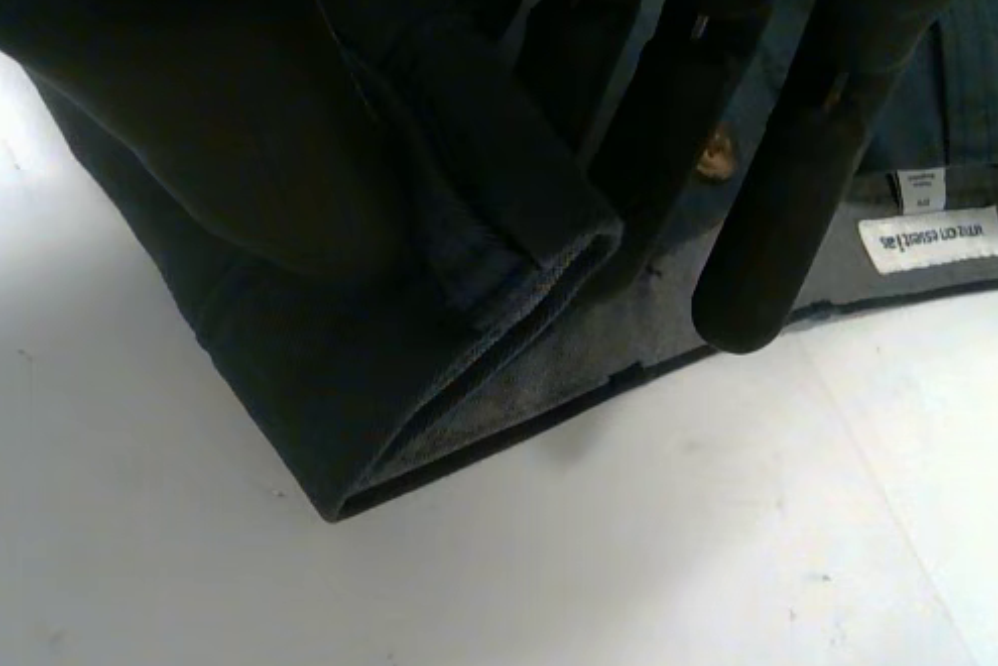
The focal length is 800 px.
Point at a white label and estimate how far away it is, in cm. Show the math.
Position in the image: (898, 245)
Edges: (931, 214), (938, 264)
Apparent span = √((938 − 931)² + (264 − 214)²) = 50 px
Real span ≈ 1.5 cm
Distance = focal length × real span / apparent span = 800 × 1.5 / 50 = 24.0 cm
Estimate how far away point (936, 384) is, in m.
0.226
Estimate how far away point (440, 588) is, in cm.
16.3
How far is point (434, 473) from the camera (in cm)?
16.8
